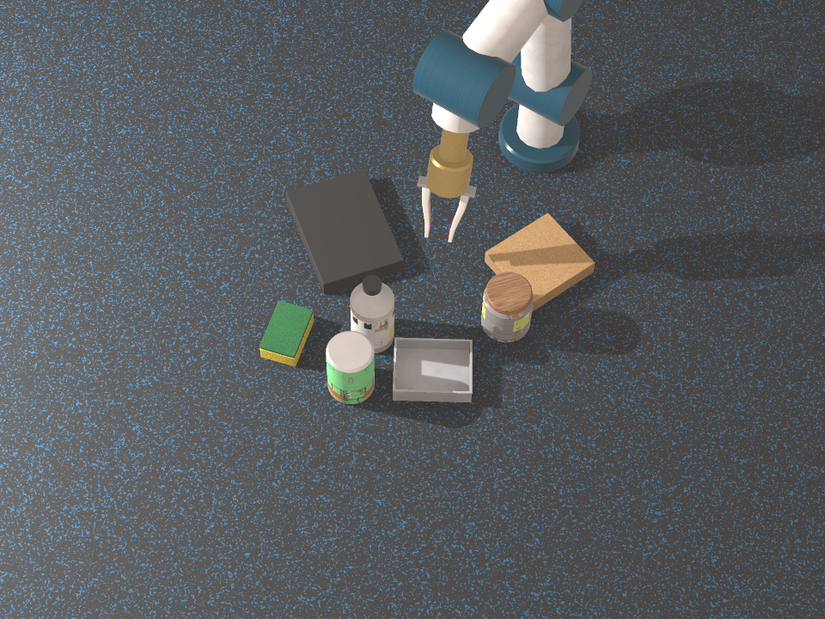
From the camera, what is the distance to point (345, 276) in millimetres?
2752

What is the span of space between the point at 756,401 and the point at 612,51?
0.735m

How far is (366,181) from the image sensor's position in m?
2.850

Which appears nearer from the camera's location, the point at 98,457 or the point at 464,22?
the point at 98,457

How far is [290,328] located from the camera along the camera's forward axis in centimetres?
269.6

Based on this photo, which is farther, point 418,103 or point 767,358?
point 418,103

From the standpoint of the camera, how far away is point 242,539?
100.21 inches

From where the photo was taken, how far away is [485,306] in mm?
2671

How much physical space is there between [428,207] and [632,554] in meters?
0.624

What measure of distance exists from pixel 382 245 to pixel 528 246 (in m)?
0.239

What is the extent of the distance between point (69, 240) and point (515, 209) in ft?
2.454

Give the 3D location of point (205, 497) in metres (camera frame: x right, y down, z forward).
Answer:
(-0.315, 0.286, 2.580)

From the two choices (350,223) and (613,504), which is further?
(350,223)

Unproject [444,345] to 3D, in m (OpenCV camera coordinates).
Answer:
(0.051, 0.057, 2.706)

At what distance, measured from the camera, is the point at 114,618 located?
2478 mm

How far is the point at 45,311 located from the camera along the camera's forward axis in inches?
108.11

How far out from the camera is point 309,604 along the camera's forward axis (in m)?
2.493
